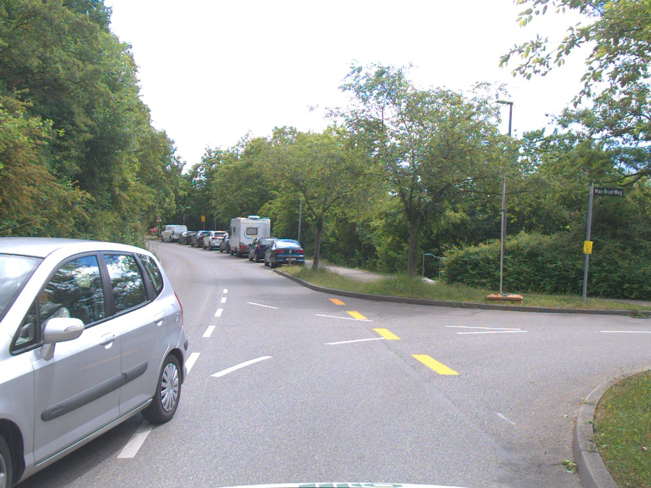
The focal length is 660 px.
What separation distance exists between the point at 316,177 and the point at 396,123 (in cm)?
623

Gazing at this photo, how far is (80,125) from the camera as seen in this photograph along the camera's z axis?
18.7 meters

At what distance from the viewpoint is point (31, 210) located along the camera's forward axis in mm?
13725

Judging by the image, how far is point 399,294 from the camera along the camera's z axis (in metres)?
17.9

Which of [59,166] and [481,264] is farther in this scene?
[481,264]

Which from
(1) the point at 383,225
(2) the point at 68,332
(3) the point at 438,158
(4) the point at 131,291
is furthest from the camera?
(1) the point at 383,225

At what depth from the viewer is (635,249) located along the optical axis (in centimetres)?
2000

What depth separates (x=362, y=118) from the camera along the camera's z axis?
1984 cm

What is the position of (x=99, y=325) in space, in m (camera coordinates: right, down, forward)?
(-1.41, 0.49, 4.07)

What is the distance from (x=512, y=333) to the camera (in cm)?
1187

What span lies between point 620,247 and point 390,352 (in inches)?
513

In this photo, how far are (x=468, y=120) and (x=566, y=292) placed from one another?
539 centimetres

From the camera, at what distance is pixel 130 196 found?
1066 inches

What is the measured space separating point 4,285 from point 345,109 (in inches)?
621

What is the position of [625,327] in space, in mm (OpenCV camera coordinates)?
(5939, 1582, 13121)

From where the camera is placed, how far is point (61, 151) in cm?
1887

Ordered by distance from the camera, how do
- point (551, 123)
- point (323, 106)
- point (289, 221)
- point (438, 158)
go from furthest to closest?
point (289, 221)
point (551, 123)
point (323, 106)
point (438, 158)

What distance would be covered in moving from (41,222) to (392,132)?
10.1 metres

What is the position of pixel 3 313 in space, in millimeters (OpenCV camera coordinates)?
(-2470, 506, 4999)

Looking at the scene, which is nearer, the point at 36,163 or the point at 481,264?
the point at 36,163

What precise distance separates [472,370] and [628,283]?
12593 mm

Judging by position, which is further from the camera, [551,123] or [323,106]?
[551,123]

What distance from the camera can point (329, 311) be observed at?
49.4ft
